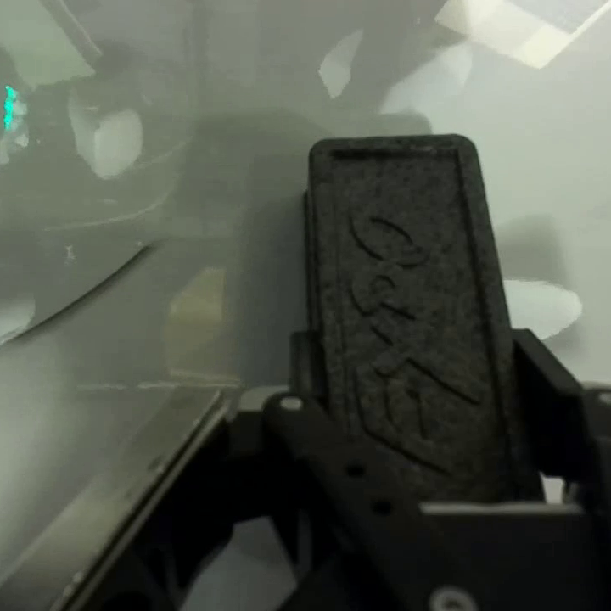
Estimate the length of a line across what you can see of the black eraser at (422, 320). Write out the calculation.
True span: about 4.5 cm
Endpoints: (319, 339), (505, 306)
Span in the image = sqrt((505 - 319)^2 + (339 - 306)^2) = 189 px
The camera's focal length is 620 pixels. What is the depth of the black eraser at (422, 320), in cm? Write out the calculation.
Distance from the camera = focal length * true span / span in the image = 620 * 4.5 / 189 = 14.8 cm
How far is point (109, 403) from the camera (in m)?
0.18
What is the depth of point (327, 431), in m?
0.11
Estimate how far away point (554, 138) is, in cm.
19.9
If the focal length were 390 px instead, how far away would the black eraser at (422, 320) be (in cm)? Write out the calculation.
Distance from the camera = focal length * true span / span in the image = 390 * 4.5 / 189 = 9.3 cm
